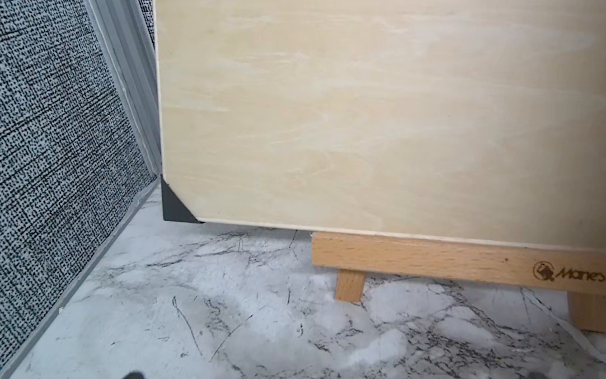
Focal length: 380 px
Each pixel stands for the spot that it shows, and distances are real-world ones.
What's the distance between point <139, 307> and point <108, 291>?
3.6 cm
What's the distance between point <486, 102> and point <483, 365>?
14.4 cm
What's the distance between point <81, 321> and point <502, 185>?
30.4 cm
